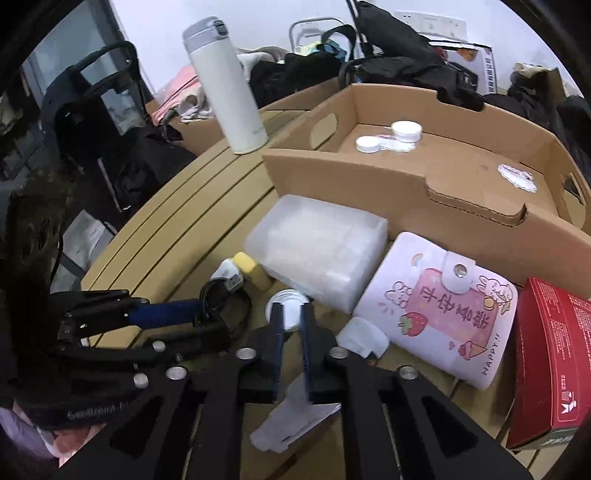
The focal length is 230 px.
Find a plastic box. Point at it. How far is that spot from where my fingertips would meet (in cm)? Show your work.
Where the fingertips would meet: at (293, 313), depth ≈ 12.9 cm
Plastic box: at (318, 247), depth ≈ 13.6 cm
Forward = object depth - fingertip depth = 13.6 - 12.9 = 0.7 cm
Right of the fingertips ≈ 1.5 cm
Down from the fingertips ≈ -3.8 cm
Distance = √(forward² + right² + down²) = √(0.7² + 1.5² + (-3.8)²) = 4.1 cm
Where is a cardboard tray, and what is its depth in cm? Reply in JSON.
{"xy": [436, 192], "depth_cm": 10.4}
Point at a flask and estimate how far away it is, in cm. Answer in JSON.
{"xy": [225, 89], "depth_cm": 24.3}
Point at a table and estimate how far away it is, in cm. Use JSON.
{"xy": [177, 207], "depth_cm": 29.0}
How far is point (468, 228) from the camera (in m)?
0.106
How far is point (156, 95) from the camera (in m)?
0.979
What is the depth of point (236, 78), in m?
0.240
